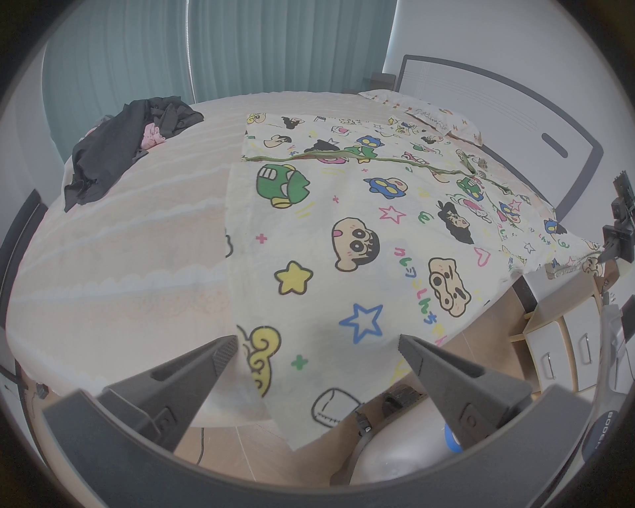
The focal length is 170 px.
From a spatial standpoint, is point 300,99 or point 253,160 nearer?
point 253,160

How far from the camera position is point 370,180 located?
0.587 feet

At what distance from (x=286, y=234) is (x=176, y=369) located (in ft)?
0.33

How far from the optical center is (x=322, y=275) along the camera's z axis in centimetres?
10.7

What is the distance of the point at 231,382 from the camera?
0.239 feet

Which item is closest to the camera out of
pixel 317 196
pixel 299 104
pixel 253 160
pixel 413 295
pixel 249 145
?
pixel 413 295

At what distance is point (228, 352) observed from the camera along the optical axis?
76 millimetres

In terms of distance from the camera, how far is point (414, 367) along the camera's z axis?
70 millimetres

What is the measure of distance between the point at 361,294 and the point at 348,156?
0.19 metres

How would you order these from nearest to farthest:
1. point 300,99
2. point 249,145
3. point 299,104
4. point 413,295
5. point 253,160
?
point 413,295 < point 253,160 < point 249,145 < point 299,104 < point 300,99

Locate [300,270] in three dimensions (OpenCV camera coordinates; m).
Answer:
(-0.010, 0.011, 0.107)

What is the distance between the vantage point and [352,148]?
22.5 cm

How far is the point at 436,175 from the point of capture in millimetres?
217

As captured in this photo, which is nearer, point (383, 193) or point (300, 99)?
point (383, 193)

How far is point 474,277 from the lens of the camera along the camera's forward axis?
0.402 ft

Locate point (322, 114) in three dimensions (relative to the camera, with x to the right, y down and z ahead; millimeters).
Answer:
(17, -390, 398)

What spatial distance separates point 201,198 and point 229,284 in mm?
106

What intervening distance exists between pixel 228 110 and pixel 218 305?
0.69 metres

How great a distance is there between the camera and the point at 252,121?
282 millimetres

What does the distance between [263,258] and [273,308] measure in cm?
3.4

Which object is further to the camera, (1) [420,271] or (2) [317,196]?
(2) [317,196]

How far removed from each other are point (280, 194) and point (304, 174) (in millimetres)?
41

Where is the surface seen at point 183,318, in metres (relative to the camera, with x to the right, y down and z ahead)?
(-0.080, 0.039, 0.084)
